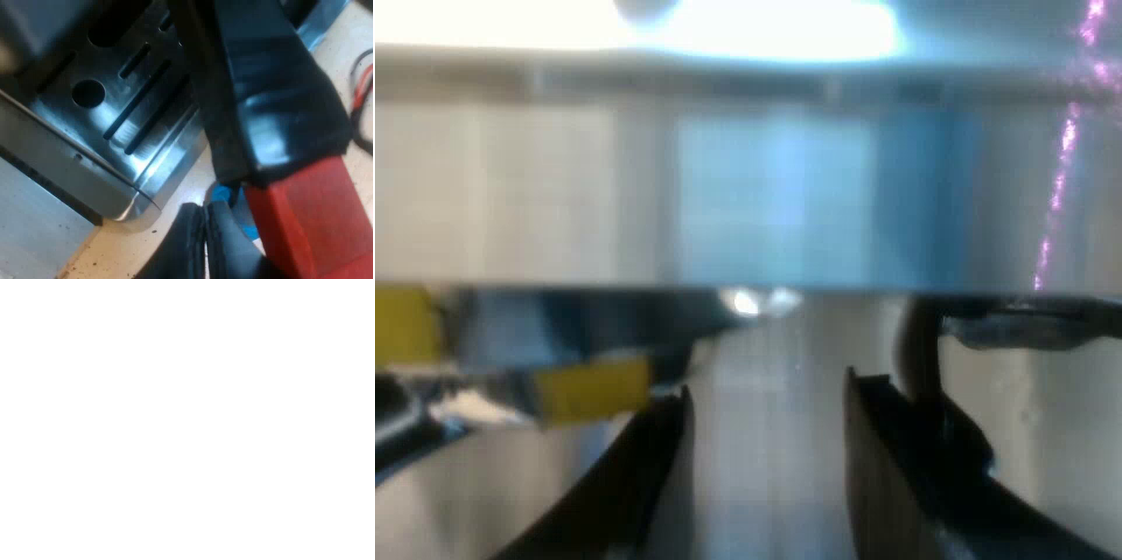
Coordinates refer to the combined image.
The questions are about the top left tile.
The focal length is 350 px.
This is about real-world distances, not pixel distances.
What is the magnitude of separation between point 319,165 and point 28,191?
0.571ft

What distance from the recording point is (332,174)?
0.248 feet

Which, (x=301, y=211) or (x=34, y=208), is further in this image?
(x=34, y=208)

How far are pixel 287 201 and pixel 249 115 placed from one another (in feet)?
0.06

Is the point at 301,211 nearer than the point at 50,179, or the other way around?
the point at 301,211

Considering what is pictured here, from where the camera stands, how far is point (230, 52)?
0.08 metres

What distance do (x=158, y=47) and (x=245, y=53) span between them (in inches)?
6.15

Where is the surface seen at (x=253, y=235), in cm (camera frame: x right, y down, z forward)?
(3.9, 5.5, 22.4)

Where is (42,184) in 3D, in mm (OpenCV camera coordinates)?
(-85, 20, 204)

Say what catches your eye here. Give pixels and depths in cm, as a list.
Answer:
- pale worktop [175,197]: 26.0 cm
- handle [279,105]: 7.5 cm

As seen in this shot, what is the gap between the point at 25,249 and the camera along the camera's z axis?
0.20 metres

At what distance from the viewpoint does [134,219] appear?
0.693 feet

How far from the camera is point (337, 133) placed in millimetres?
76

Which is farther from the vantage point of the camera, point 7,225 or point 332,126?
point 7,225

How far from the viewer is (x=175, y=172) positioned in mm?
222

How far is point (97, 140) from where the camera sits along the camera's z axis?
20.7 cm

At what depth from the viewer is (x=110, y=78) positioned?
8.55 inches
